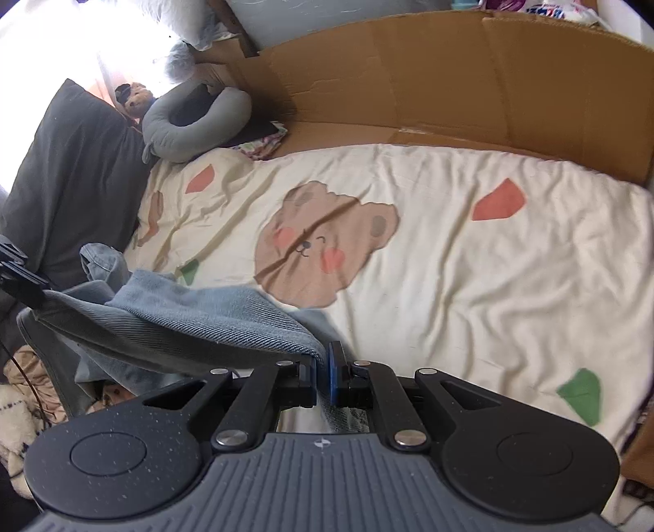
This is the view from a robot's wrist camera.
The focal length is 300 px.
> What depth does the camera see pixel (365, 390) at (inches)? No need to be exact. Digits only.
4
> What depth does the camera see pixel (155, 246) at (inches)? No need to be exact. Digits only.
24
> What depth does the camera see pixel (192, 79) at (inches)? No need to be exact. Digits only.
26
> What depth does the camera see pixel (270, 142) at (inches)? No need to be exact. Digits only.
27
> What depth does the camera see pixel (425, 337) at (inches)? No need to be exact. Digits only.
12
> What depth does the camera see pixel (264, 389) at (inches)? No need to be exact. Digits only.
3
